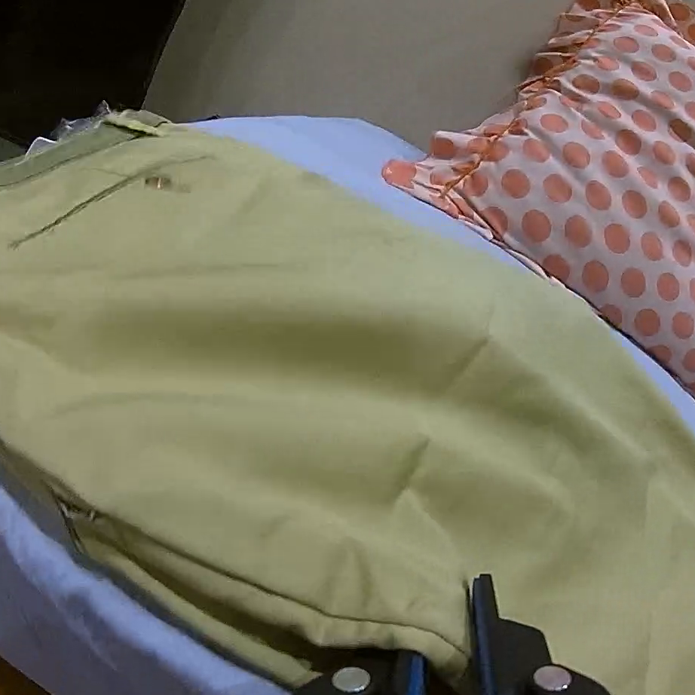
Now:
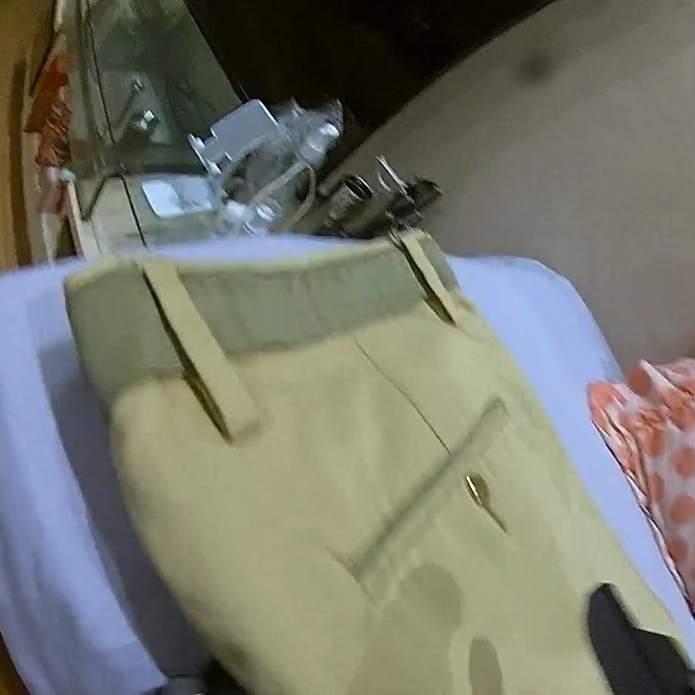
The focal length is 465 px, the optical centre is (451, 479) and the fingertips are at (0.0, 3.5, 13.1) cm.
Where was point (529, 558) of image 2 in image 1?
[217, 200]
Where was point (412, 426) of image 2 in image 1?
[95, 178]
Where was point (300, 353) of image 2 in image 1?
[15, 185]
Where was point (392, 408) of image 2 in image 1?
[80, 177]
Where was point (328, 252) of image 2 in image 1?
[48, 147]
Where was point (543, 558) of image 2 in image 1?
[237, 199]
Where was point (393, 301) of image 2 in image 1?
[101, 145]
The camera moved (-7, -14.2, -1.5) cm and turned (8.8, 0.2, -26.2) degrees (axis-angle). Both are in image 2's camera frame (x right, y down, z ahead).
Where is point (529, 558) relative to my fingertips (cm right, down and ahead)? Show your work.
In image 1: (217, 200)
Lens distortion: too large to triangulate
Depth ≈ 17.7 cm
Right of the camera = (x − centre x) × depth / focal length = (529 − 451) × 17.7 / 465 = 3.0 cm
Down from the camera = (y − centre y) × depth / focal length = (558 − 479) × 17.7 / 465 = 3.0 cm
Offset = (right, down, depth) − fingertips = (3.0, 3.0, 17.7) − (0.0, 3.5, 13.1) = (3.0, -0.5, 4.6) cm
Between the fingers? no
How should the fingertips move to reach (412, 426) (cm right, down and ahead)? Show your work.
In image 1: (95, 178)
Lens distortion: too large to triangulate
Depth ≈ 15.7 cm
Right of the camera = (x − centre x) × depth / focal length = (412 − 451) × 15.7 / 465 = -1.3 cm
Down from the camera = (y − centre y) × depth / focal length = (426 − 479) × 15.7 / 465 = -1.8 cm
Offset = (right, down, depth) − fingertips = (-1.3, -1.8, 15.7) − (0.0, 3.5, 13.1) = (-1.3, -5.3, 2.6) cm
Between the fingers? no
